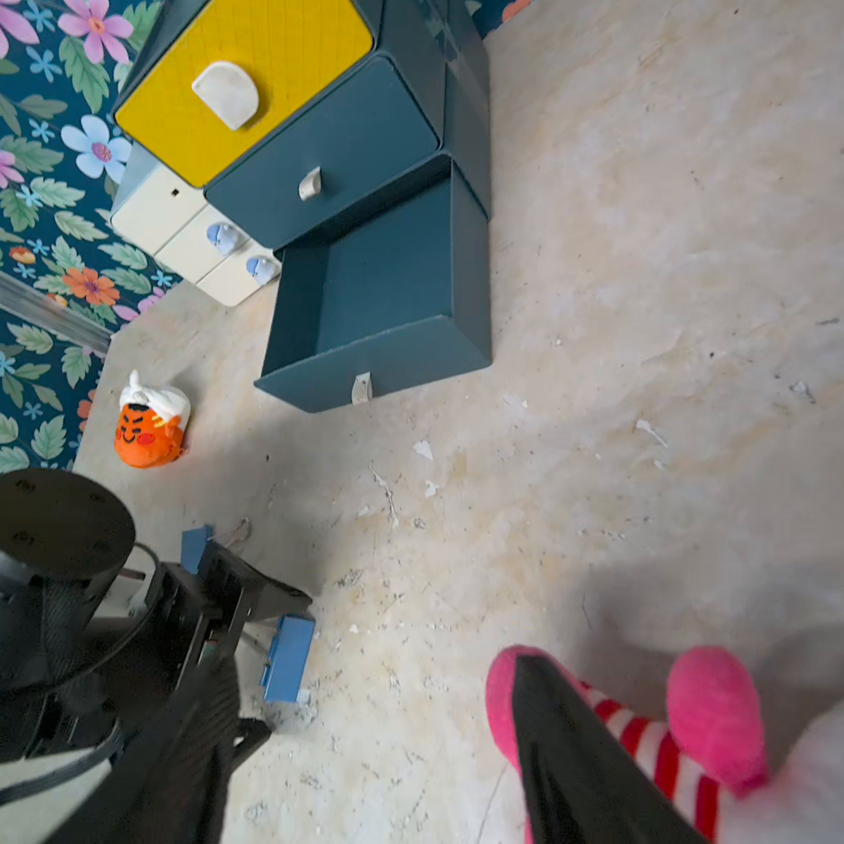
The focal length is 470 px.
Set the gripper width for the orange toy: how wide is it, in millimeters? 76 millimeters
